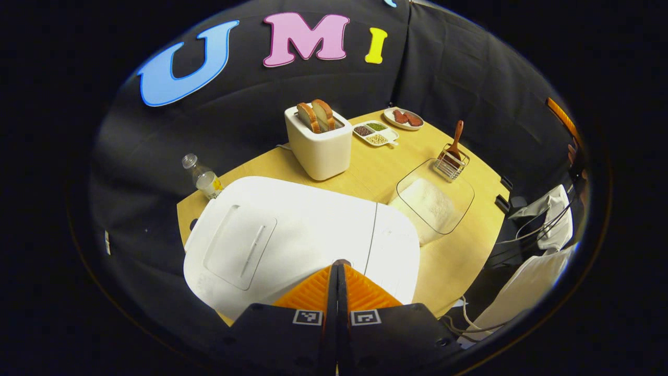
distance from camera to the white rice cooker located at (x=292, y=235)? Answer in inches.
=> 6.8
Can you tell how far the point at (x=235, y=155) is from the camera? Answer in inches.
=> 20.8
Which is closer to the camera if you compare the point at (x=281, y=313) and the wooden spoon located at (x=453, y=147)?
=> point at (x=281, y=313)
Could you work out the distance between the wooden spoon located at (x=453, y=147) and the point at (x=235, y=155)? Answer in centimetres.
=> 77.4
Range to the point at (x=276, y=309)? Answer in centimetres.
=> 6.2
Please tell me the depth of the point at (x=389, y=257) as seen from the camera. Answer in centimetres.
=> 16.1
